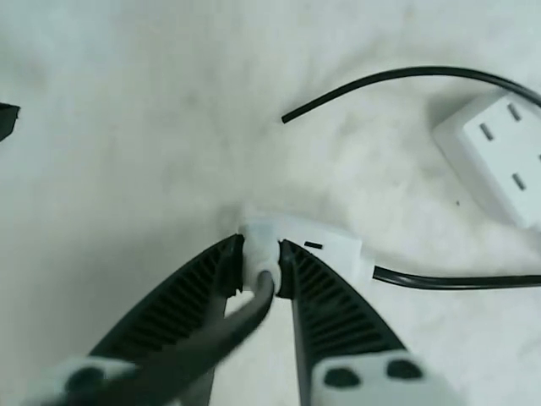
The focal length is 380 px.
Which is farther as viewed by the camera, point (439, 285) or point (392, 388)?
point (439, 285)

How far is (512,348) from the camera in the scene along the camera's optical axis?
6.26 inches

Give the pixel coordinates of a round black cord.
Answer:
[456, 280]

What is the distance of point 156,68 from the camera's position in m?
0.155

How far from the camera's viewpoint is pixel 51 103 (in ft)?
0.510

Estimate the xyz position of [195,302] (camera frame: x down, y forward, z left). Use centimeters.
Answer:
(2.6, 10.2, 2.2)

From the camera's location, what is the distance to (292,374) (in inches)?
6.27

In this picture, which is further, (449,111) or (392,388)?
(449,111)

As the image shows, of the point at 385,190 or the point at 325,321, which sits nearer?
the point at 325,321

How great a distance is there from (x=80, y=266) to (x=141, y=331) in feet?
0.274

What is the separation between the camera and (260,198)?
0.513 ft

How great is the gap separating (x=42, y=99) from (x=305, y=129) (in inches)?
4.24

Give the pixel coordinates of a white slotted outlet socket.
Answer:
(499, 156)

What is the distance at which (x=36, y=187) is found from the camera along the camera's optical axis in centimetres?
15.7

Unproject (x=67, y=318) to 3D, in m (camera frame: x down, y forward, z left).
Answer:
(0.048, 0.158, 0.087)

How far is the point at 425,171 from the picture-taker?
15.6cm

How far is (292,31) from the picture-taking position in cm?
15.4

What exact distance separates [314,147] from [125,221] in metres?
0.083

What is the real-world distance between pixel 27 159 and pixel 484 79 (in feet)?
0.604
